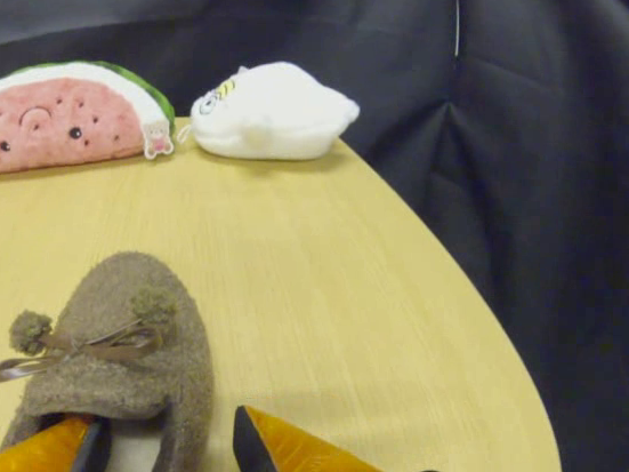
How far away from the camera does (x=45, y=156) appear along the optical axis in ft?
1.109

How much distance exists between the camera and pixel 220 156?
439 millimetres

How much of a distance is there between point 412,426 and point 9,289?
0.300 meters

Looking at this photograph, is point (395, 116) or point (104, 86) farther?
point (395, 116)

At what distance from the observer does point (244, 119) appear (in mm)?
388

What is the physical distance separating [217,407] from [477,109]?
32.56 inches

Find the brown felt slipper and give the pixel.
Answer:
(130, 369)

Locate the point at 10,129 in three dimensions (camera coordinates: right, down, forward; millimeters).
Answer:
(-334, -152, 300)

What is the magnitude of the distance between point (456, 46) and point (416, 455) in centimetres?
92.1

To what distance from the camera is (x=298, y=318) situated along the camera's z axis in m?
0.238

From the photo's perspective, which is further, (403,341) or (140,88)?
(140,88)

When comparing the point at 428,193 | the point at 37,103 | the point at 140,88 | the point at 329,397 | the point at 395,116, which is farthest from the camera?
the point at 428,193

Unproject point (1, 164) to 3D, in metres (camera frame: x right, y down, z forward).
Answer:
(-0.365, -0.110, 0.317)

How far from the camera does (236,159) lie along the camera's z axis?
0.438 metres

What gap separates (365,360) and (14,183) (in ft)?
1.442

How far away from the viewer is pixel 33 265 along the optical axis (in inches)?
9.07

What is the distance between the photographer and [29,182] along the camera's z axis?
1.107 feet

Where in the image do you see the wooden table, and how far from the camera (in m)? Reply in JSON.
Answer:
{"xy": [356, 289], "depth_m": 0.270}

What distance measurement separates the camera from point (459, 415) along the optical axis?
188 millimetres
